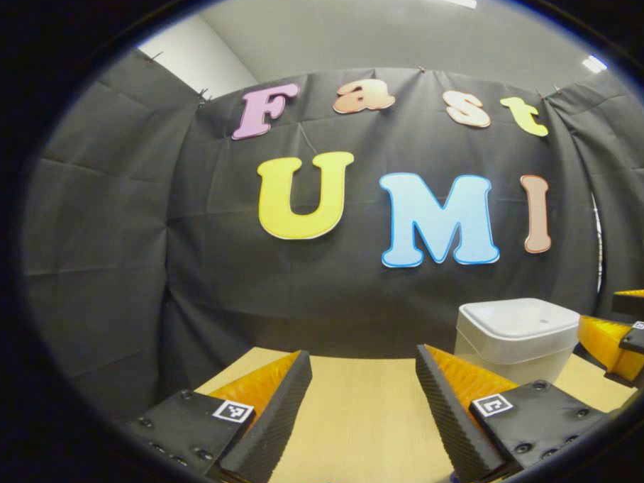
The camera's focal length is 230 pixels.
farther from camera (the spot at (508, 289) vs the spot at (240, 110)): The spot at (240, 110)
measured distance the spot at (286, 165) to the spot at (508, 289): 0.930 meters
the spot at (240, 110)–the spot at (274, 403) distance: 1.155 meters
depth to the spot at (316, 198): 0.740 meters
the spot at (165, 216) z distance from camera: 0.845 meters
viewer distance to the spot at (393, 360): 0.615 meters
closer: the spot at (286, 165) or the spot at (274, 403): The spot at (274, 403)
